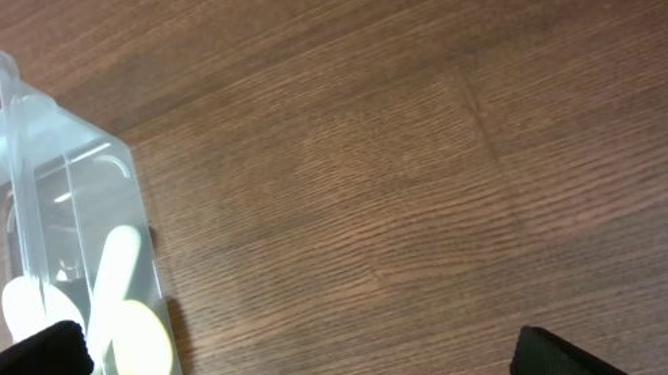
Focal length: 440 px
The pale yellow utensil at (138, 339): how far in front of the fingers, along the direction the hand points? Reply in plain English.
It's 10.7 cm.
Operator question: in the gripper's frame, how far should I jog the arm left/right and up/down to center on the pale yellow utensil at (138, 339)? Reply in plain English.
It's 8.7 cm to the left and 10.3 cm down in the gripper's frame.
